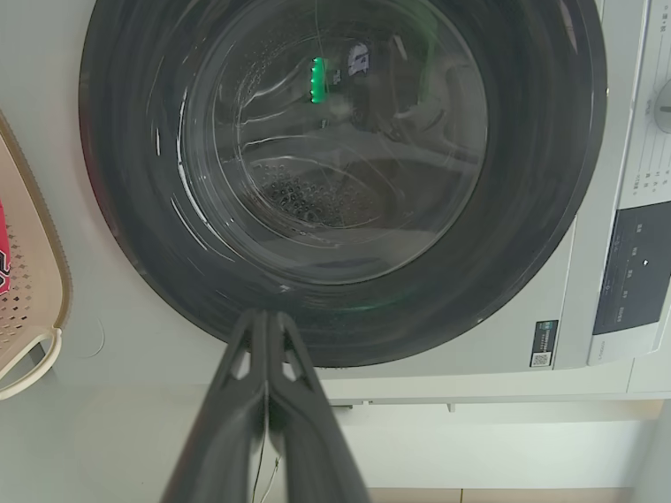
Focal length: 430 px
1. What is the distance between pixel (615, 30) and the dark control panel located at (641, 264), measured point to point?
23.8 centimetres
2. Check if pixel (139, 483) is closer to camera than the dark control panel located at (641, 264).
no
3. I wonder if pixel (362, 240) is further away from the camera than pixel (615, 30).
yes
